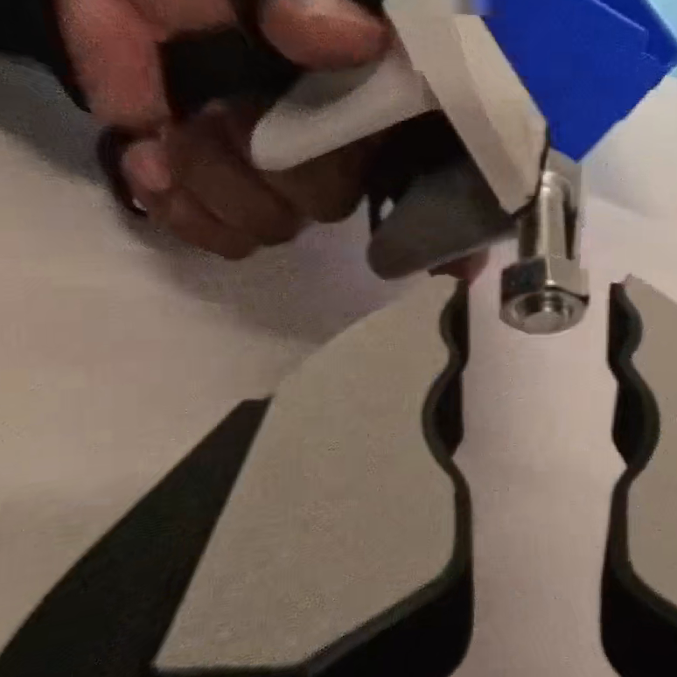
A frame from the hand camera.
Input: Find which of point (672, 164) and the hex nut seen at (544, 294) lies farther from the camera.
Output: Point (672, 164)
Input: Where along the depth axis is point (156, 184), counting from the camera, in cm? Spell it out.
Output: Twenty-two centimetres
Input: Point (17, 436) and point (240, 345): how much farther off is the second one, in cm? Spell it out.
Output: Four centimetres
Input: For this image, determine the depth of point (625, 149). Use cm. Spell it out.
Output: Forty-nine centimetres
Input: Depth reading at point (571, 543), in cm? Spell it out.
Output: Twenty-three centimetres
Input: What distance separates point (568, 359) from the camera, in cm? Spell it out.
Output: Thirty centimetres
